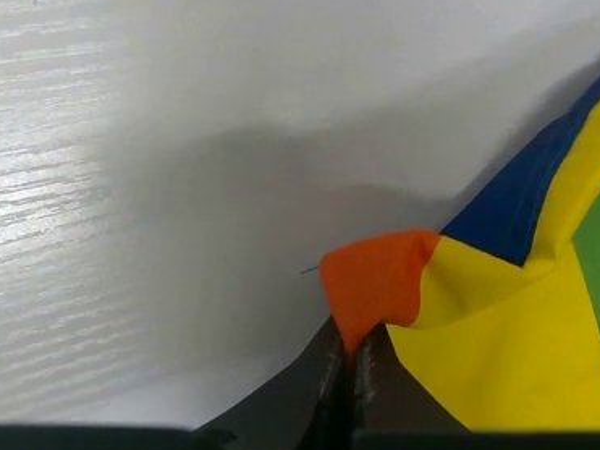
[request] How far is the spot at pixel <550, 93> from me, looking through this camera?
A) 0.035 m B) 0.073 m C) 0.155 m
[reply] C
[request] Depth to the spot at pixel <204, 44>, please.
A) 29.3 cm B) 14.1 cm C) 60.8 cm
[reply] B
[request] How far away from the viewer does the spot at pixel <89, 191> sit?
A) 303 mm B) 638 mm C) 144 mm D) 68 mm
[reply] C
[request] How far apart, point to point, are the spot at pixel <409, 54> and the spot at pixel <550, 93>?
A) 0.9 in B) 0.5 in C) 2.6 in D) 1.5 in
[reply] D
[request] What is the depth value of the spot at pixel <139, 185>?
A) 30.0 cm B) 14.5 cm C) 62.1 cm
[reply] B
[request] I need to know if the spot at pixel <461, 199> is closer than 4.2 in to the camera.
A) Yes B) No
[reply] B
